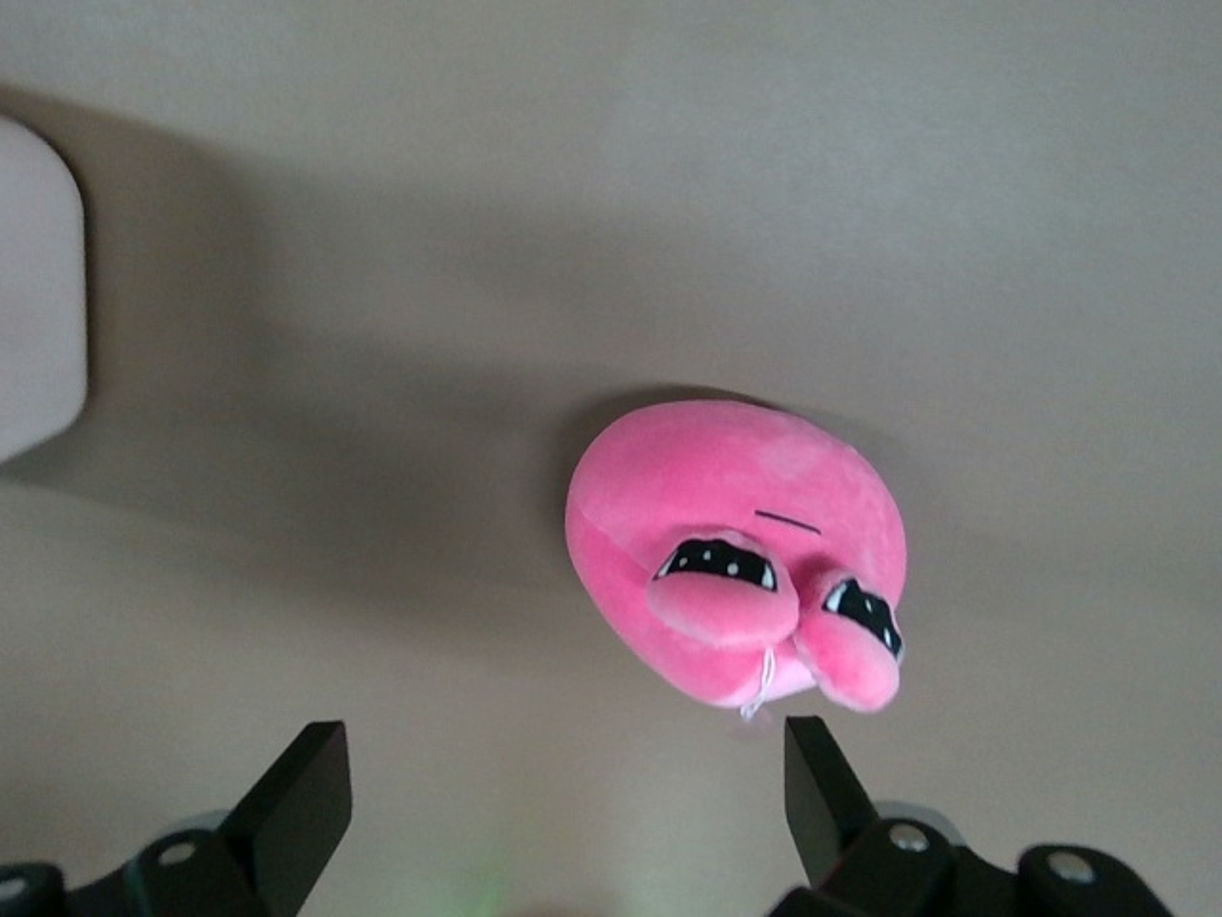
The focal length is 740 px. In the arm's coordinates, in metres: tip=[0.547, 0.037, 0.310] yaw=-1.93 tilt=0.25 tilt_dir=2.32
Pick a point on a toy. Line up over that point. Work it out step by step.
Toy: at (734, 554)
Spot straight below the gripper: (641, 422)
Gap right in the picture ≈ 0.046 m
Gap up in the picture ≈ -0.033 m
Picture right, in the arm's axes = (cos(yaw), sin(yaw)) = (cos(-1.93), sin(-1.93)) = (-0.352, -0.936)
Picture up, in the arm's axes = (-sin(yaw), cos(yaw)) = (0.936, -0.352)
Move = gap right * picture right + gap up * picture up = 0.046 * (-0.352, -0.936) + (-0.033) * (0.936, -0.352) = (-0.047, -0.031) m
Target = tip + move = (0.547, 0.037) + (-0.047, -0.031) = (0.500, 0.006) m
Distance to move = sqrt((-0.047)^2 + (-0.031)^2) = 0.056 m
Lined up before moving (within 0.02 m)? 0.056 >= 0.02, so no
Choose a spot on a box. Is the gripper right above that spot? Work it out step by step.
Box: at (41, 285)
Spot straight below the gripper: (641, 422)
Gap right in the picture ≈ -0.334 m
Gap up in the picture ≈ 0.070 m
Picture right, in the arm's axes = (cos(yaw), sin(yaw)) = (cos(-1.93), sin(-1.93)) = (-0.352, -0.936)
Picture up, in the arm's axes = (-sin(yaw), cos(yaw)) = (0.936, -0.352)
Move = gap right * picture right + gap up * picture up = -0.334 * (-0.352, -0.936) + 0.070 * (0.936, -0.352) = (0.183, 0.288) m
Target = tip + move = (0.547, 0.037) + (0.183, 0.288) = (0.730, 0.325) m
Distance to move = sqrt(0.183^2 + 0.288^2) = 0.341 m
Lined up (within 0.02 m)? 0.341 >= 0.02, so no
